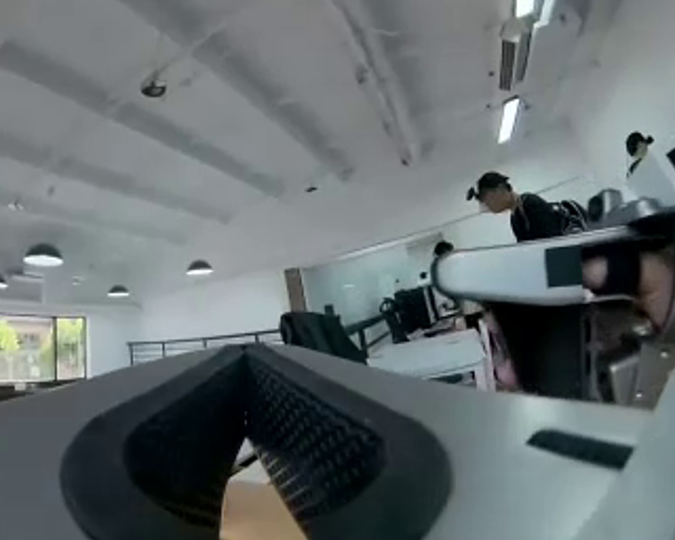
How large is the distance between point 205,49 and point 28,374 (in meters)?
7.245

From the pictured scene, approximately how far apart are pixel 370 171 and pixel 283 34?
367.2 cm

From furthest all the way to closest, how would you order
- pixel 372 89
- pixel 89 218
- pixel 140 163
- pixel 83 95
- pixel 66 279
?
pixel 66 279 > pixel 89 218 > pixel 140 163 > pixel 372 89 > pixel 83 95

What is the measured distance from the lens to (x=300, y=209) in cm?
615.0

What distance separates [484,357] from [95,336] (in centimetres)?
688.4

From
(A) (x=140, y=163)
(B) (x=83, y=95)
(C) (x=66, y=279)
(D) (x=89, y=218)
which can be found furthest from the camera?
(C) (x=66, y=279)

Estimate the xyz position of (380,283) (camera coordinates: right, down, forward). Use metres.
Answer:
(0.791, 0.256, 6.124)

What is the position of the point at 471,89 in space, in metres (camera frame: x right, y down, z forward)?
(1.936, -2.298, 3.929)

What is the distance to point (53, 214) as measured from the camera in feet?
12.765

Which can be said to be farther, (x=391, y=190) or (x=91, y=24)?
(x=391, y=190)

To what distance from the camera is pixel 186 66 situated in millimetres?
2386

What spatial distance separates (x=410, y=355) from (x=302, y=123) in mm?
3201

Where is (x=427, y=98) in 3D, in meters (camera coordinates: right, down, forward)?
(1.290, -2.185, 3.921)

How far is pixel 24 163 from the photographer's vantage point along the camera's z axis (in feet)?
8.797

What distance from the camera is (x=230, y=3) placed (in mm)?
1936

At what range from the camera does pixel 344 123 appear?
432.0 centimetres

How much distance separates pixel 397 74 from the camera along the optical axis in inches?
130.26

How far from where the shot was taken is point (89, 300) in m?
5.429

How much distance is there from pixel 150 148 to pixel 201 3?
2.340 metres

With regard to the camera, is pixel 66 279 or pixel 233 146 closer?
pixel 233 146

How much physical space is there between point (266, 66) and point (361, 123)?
1922mm

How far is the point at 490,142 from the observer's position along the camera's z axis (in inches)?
213.01

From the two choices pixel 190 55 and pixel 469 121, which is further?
pixel 469 121
